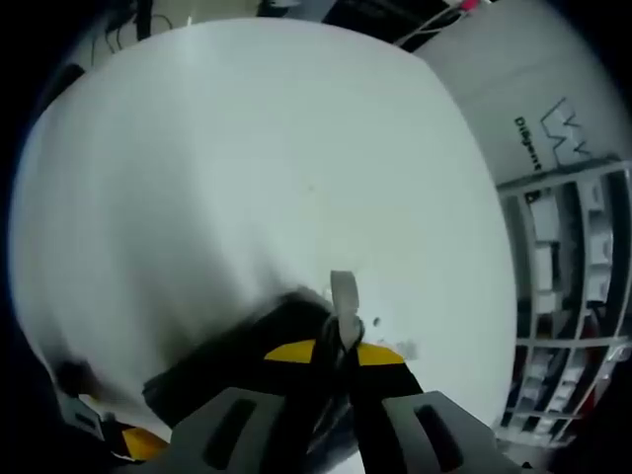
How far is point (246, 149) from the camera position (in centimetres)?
16.0

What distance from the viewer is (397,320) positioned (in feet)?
0.713

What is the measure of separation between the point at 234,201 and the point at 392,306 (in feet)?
0.614

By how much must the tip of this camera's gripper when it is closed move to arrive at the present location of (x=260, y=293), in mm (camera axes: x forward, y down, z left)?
(28, -18, 66)

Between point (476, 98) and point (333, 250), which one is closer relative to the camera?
point (333, 250)

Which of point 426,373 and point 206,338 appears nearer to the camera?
point 206,338

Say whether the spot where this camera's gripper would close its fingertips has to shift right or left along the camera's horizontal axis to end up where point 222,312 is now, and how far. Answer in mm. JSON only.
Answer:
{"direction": "left", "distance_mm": 93}

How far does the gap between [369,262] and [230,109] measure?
0.684 ft

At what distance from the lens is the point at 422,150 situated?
0.922 ft

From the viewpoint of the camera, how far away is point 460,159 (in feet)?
1.166

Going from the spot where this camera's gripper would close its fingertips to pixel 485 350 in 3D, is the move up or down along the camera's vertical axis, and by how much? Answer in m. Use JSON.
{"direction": "down", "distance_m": 0.190}

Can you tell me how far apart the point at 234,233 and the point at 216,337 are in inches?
3.27

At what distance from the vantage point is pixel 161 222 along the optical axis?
0.403 feet

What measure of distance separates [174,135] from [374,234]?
0.221 metres

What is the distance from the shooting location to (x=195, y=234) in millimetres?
136

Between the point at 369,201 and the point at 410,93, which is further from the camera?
the point at 410,93

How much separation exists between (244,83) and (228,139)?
3.24 inches

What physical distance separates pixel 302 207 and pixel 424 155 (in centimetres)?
22.6

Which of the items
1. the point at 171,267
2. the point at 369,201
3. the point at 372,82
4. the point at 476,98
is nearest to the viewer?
the point at 171,267

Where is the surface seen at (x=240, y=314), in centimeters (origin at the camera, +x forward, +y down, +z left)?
(14.6, 5.3, 6.9)

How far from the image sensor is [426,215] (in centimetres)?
26.1

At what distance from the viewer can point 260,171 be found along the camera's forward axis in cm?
16.5

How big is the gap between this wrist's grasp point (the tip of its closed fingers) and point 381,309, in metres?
0.092

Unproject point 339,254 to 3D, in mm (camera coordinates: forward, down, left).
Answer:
(192, 7, -9)

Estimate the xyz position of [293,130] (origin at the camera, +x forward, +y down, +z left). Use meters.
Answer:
(0.183, -0.115, 0.036)

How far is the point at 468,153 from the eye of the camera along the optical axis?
1.279 feet

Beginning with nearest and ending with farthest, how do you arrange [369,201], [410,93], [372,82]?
[369,201] < [372,82] < [410,93]
